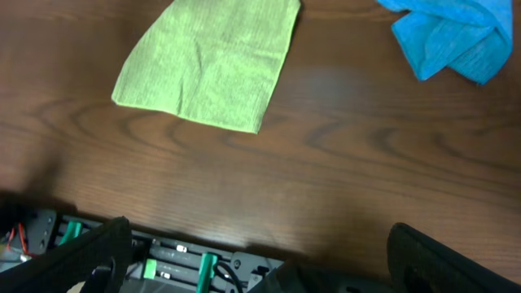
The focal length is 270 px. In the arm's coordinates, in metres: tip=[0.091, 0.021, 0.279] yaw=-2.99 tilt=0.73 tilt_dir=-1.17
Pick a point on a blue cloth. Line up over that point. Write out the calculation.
Blue cloth: pixel (453, 32)
Spot straight below the gripper: (303, 225)
Offset right in the image ≈ 0.218 m
Offset up in the image ≈ 0.260 m
Image right, in the arm's axes = (cos(yaw), sin(yaw)) = (cos(-2.99), sin(-2.99)) = (-0.989, -0.151)
Image up, in the arm's axes = (-sin(yaw), cos(yaw)) = (0.151, -0.989)
Move = offset right × image right + offset up × image up = 0.218 × (-0.989, -0.151) + 0.260 × (0.151, -0.989) = (-0.176, -0.290) m
Goal = tip + move = (0.091, 0.021) + (-0.176, -0.290) = (-0.085, -0.269) m
Length of the move = √((-0.176)² + (-0.290)²) = 0.339 m
Lined up already (within 0.02 m)? 0.339 ≥ 0.02, so no
